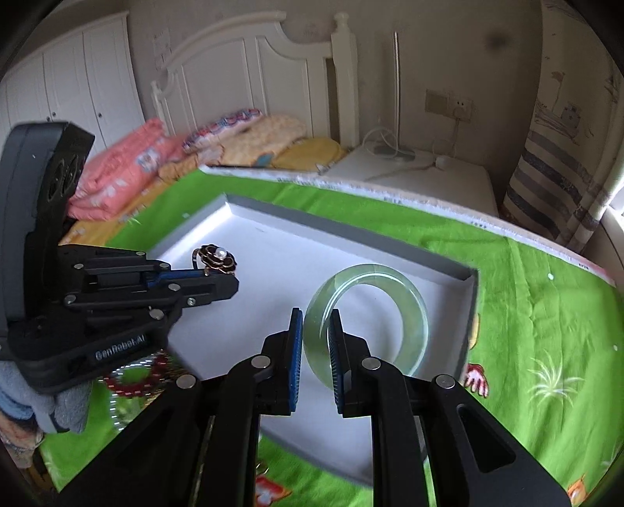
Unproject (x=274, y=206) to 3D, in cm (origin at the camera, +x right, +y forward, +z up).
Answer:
(-4.3, 25.3, 5.5)

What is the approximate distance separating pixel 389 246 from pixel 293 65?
0.971 metres

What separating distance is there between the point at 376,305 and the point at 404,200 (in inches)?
6.76

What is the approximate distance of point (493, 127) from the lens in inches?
22.96

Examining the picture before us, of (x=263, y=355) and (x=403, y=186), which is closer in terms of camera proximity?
(x=263, y=355)

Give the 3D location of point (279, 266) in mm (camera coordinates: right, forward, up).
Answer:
(-33, 225, -8)

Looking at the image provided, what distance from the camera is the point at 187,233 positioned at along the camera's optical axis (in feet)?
0.828

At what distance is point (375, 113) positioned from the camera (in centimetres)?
79.2

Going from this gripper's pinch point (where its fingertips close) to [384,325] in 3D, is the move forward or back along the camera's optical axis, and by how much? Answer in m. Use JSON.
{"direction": "forward", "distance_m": 0.039}

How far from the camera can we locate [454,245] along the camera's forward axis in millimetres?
226

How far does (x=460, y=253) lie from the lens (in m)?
0.217

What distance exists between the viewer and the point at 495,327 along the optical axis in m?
0.154

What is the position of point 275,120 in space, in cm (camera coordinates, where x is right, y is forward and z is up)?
(-16.0, 88.4, 57.6)

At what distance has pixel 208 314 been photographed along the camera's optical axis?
19.1 cm

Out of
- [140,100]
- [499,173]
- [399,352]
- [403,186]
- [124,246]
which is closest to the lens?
[399,352]

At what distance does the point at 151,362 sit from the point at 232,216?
19.8 centimetres

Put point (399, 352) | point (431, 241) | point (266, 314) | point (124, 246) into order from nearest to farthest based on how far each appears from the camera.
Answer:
point (399, 352)
point (266, 314)
point (431, 241)
point (124, 246)

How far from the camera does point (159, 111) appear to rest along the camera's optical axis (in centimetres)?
128.9

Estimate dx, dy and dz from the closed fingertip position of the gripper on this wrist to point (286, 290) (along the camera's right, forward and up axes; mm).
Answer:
(-24, 75, 8)

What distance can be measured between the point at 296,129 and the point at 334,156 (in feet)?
0.799

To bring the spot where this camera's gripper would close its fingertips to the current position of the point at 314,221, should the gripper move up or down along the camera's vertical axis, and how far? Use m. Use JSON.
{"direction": "up", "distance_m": 0.072}

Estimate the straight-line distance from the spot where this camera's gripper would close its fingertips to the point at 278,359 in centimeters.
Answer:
4.8

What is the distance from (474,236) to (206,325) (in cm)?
29.2

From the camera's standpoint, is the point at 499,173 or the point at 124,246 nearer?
the point at 124,246

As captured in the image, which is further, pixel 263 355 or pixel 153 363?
pixel 153 363

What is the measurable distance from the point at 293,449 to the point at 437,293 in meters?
0.160

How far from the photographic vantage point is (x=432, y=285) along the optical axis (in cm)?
18.9
